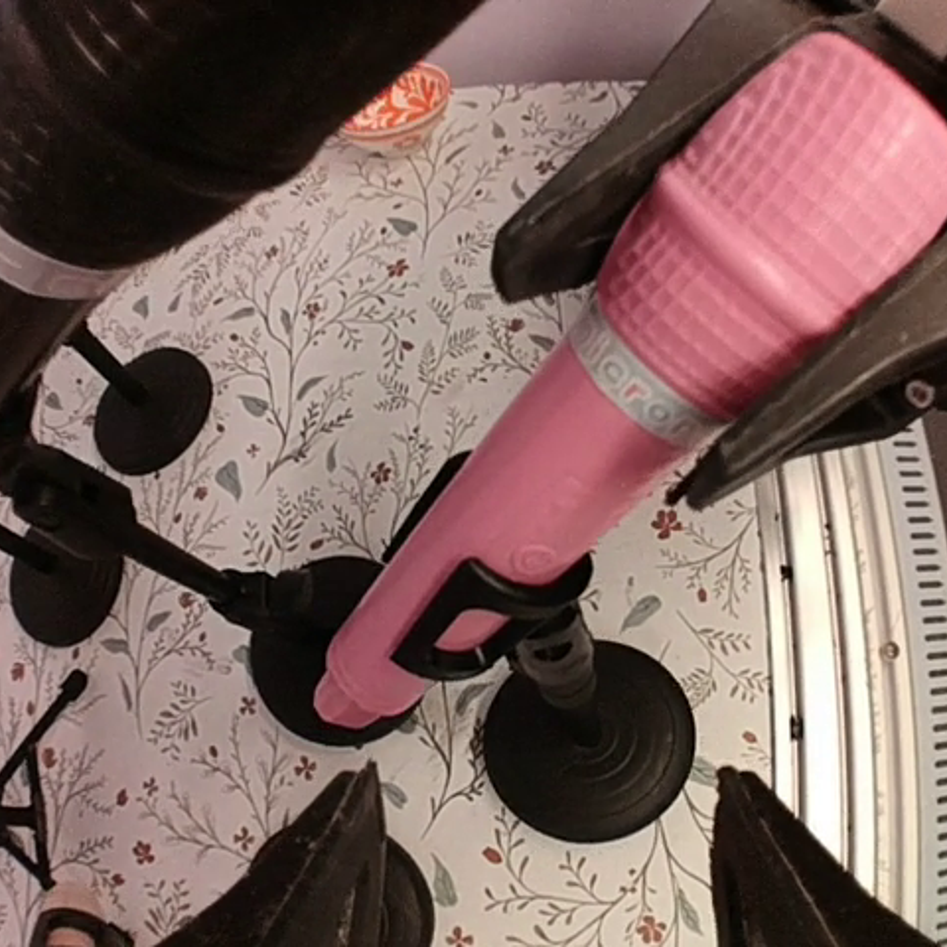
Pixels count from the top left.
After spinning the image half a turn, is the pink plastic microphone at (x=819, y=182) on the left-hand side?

yes

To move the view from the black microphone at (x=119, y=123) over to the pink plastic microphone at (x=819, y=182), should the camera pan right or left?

right

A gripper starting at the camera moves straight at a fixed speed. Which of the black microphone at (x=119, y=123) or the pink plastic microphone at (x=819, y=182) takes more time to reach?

the pink plastic microphone

